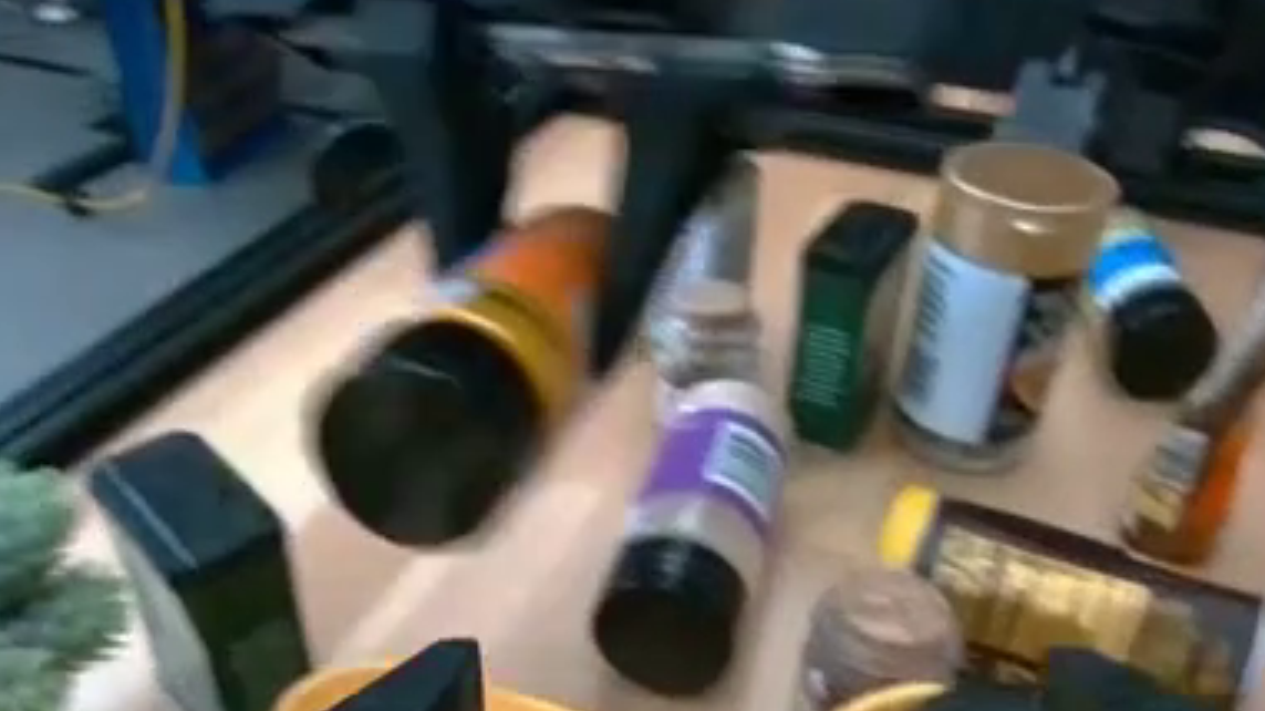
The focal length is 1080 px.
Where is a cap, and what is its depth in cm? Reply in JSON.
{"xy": [672, 606], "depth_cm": 31.0}
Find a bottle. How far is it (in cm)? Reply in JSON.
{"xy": [1143, 310], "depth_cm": 45.2}
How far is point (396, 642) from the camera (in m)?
0.343
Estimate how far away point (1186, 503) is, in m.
0.360
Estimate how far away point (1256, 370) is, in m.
0.317
